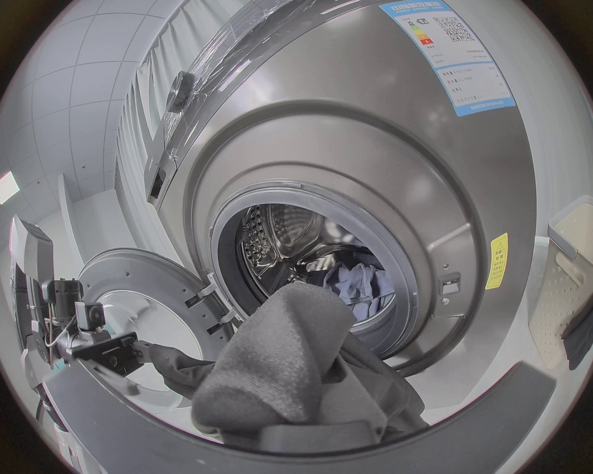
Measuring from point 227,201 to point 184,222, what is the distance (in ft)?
0.448

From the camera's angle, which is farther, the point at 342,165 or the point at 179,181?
the point at 179,181

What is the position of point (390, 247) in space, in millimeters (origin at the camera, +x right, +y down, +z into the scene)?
(79, 9, 123)

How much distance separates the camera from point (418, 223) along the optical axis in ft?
0.363

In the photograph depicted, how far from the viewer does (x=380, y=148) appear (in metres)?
0.100

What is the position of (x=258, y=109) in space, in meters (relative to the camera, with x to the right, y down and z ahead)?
(-0.035, -0.115, 0.119)

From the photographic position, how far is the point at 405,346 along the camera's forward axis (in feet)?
0.524

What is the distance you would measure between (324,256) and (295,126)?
433 millimetres

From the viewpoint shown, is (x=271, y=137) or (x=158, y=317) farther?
(x=158, y=317)

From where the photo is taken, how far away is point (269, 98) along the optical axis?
11.0 cm

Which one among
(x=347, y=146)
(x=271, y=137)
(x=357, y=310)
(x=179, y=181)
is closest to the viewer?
(x=347, y=146)

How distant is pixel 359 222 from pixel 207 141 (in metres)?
0.188

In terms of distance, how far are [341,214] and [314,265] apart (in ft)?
1.417

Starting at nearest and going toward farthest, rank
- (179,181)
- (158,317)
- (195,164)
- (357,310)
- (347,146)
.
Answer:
(347,146) → (195,164) → (179,181) → (158,317) → (357,310)

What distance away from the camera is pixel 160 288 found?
24.9 centimetres

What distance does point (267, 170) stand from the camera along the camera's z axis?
0.155 metres

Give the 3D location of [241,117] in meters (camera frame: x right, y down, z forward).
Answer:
(-0.054, -0.115, 0.128)

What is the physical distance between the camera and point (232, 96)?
0.393 ft

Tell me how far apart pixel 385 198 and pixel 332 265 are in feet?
1.340

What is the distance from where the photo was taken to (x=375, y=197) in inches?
4.73

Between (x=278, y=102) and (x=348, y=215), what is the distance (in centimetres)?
11.3

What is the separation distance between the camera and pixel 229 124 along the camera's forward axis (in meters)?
0.137

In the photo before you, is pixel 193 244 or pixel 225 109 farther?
pixel 193 244
